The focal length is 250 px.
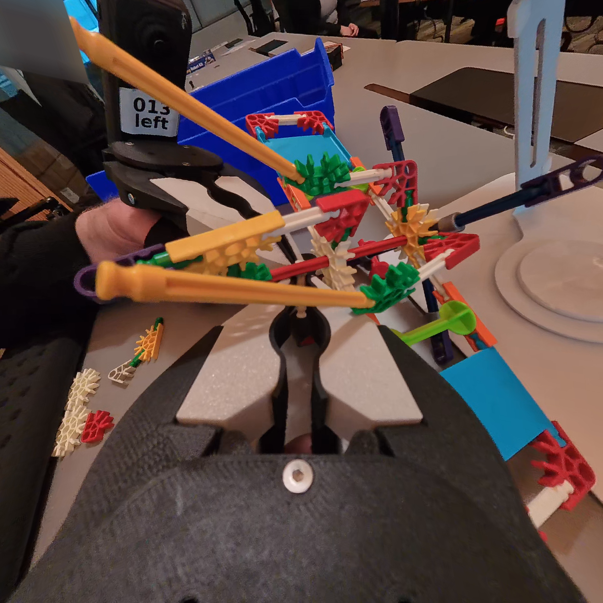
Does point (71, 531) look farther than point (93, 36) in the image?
No

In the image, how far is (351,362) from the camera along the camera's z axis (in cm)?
8.0

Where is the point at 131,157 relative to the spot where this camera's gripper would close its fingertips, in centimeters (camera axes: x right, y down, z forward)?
(-10.6, -7.4, 0.5)

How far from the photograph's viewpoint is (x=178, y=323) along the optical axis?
0.832 feet

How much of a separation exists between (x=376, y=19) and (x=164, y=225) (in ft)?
9.701

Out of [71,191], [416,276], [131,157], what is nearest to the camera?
[416,276]

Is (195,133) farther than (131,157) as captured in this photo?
Yes

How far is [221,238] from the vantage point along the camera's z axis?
0.076 meters

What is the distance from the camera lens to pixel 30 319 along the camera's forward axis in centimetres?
26.3

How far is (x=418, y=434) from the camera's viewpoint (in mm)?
61

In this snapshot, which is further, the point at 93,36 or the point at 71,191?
the point at 71,191

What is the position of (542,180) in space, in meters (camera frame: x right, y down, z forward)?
(0.091, -0.046, 0.096)

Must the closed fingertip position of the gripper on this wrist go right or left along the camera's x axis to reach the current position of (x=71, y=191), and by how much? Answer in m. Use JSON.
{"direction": "left", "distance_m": 2.608}

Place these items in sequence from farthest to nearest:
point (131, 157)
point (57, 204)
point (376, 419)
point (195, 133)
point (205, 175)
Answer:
point (57, 204)
point (195, 133)
point (205, 175)
point (131, 157)
point (376, 419)

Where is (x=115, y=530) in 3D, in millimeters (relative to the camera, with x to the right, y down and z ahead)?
(-31, 38, 42)

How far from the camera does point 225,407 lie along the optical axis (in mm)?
66

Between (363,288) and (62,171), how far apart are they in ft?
14.517

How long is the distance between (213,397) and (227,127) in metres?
0.086

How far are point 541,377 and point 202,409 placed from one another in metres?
0.173

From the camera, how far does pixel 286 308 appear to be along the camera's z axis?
0.104 m

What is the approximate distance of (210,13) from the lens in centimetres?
467.5

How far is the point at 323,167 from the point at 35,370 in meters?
0.320

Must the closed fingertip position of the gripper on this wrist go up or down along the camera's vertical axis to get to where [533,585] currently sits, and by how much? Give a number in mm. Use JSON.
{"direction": "down", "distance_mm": 57}

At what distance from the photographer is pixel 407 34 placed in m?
1.943

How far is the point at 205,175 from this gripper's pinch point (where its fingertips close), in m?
0.108

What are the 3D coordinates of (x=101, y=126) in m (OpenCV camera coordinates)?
(-0.924, -0.811, 1.171)

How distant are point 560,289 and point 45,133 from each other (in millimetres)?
1766
